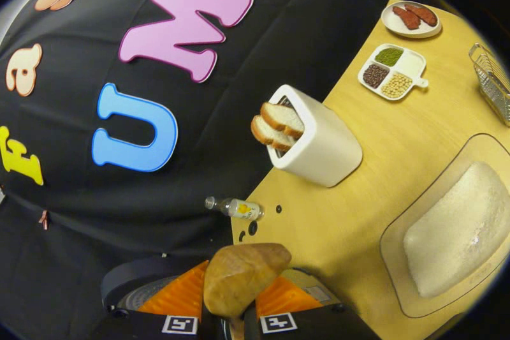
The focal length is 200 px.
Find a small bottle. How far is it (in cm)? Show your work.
Pixel: (237, 208)
Opposite edges: (205, 201), (262, 214)
Span in pixels = √((262 - 205)² + (214 - 201)²) = 58 px
Real span ≈ 18.9 cm
Distance = focal length · real span / span in pixels = 200 · 18.9 / 58 = 65.2 cm
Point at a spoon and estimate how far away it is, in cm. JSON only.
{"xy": [243, 278], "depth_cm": 8.2}
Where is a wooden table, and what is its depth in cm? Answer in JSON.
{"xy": [359, 205], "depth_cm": 34.0}
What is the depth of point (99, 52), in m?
0.45
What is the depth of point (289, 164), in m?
0.35
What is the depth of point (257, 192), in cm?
74.9
